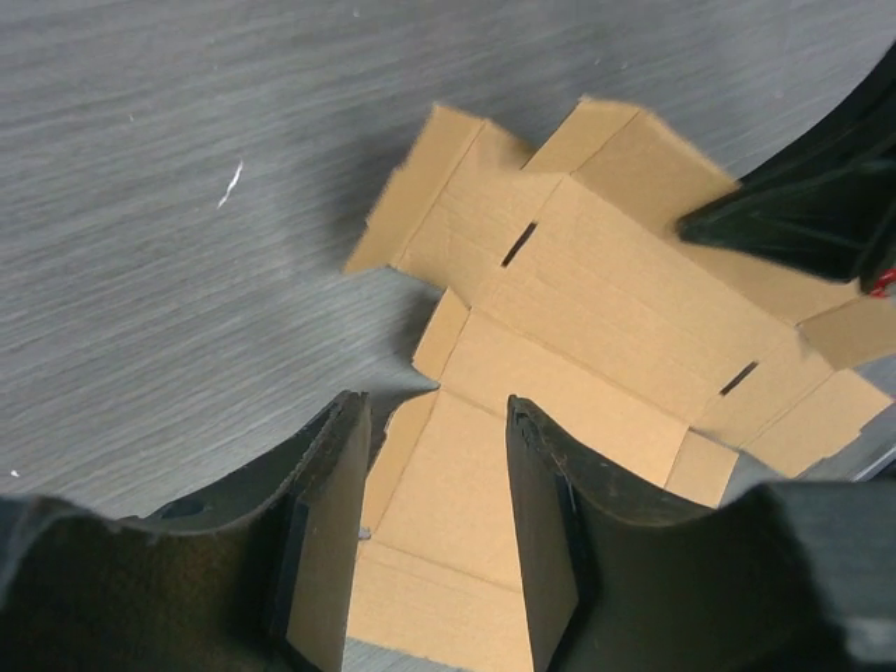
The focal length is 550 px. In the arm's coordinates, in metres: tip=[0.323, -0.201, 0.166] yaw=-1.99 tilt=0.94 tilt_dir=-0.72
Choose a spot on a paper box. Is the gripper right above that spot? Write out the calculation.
Paper box: at (674, 353)
Going straight down, the gripper lands at: (333, 376)
Offset right in the image ≈ 0.203 m
Offset up in the image ≈ 0.011 m
Image right, in the arm's axes = (cos(yaw), sin(yaw)) = (cos(-1.99), sin(-1.99)) = (-0.407, -0.913)
Image up, in the arm's axes = (-sin(yaw), cos(yaw)) = (0.913, -0.407)
Move = offset right * image right + offset up * image up = 0.203 * (-0.407, -0.913) + 0.011 * (0.913, -0.407) = (-0.073, -0.190) m
New position = tip + move = (0.323, -0.201) + (-0.073, -0.190) = (0.250, -0.391) m
Distance to move = sqrt((-0.073)^2 + (-0.190)^2) = 0.204 m
Lined up (within 0.02 m)? 0.204 >= 0.02, so no
